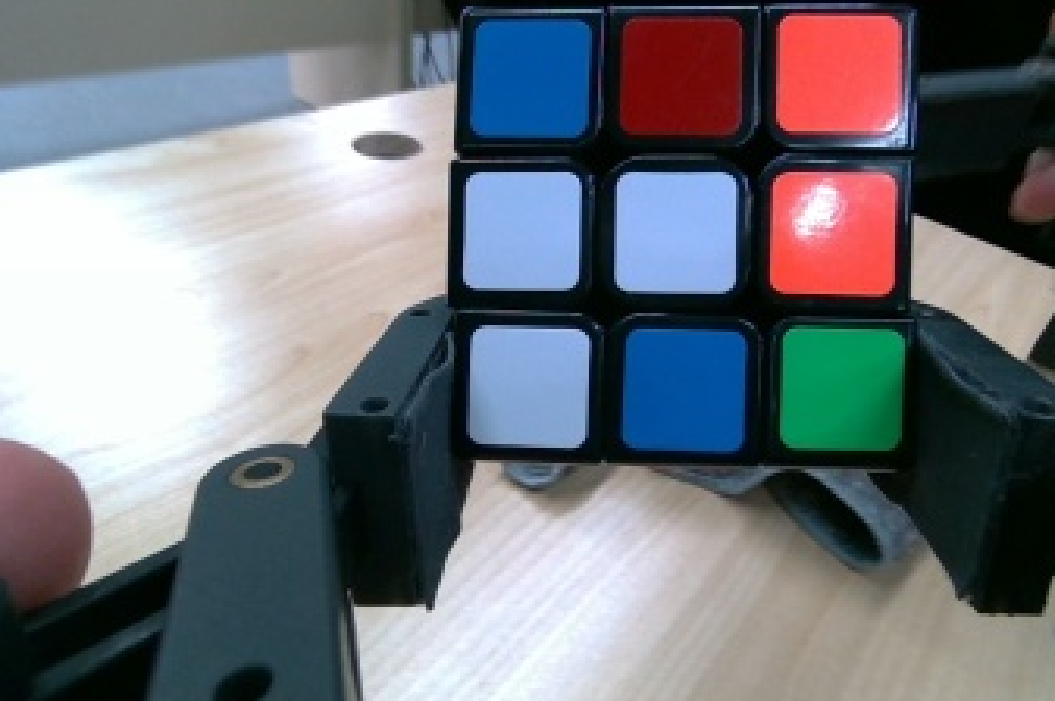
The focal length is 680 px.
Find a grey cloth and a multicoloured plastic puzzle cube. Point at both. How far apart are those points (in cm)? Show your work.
Grey cloth: pixel (881, 536), depth ≈ 23.2 cm
Multicoloured plastic puzzle cube: pixel (687, 136), depth ≈ 8.9 cm
Offset across the image ≈ 12.8 cm
Depth offset = 23.2 - 8.9 = 14.3 cm
Total distance = √(offset across the image² + depth offset²) = √(12.8² + 14.3²) = 19.2 cm
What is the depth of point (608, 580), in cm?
23.1
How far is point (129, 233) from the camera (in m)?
0.352
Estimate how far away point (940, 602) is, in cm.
24.3
